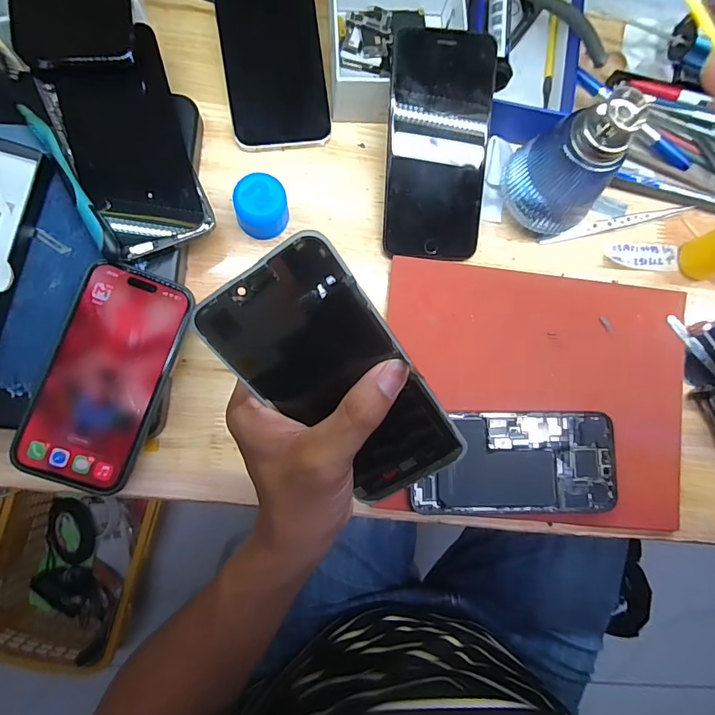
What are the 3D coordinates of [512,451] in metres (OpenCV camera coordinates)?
(0.117, 0.072, 0.344)

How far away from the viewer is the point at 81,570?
82.5cm

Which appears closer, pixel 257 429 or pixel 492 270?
pixel 257 429

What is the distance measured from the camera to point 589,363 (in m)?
0.365

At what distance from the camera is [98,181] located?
31.7 centimetres

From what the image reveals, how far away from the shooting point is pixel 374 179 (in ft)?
1.244

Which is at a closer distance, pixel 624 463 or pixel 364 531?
pixel 624 463

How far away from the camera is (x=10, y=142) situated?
316mm

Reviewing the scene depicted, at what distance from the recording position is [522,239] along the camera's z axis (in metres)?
0.387

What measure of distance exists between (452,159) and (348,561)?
0.372 meters

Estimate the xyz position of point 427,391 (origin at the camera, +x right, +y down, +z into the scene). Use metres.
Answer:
(0.037, 0.019, 0.239)

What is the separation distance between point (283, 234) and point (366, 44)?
176 millimetres

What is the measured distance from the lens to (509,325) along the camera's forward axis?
1.192 feet

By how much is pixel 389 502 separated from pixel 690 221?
0.350 metres

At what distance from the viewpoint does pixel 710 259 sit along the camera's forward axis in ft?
1.302

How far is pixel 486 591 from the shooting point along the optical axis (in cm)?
50.5

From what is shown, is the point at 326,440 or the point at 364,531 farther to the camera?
the point at 364,531

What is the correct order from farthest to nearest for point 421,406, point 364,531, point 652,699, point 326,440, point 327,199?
point 652,699 → point 364,531 → point 327,199 → point 421,406 → point 326,440

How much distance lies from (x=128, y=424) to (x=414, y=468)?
7.47 inches

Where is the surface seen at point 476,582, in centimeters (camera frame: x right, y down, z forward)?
(13.8, 26.3, 51.7)

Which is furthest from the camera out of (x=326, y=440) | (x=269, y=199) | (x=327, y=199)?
(x=327, y=199)

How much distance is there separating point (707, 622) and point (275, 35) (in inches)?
55.57

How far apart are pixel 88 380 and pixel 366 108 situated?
0.293m
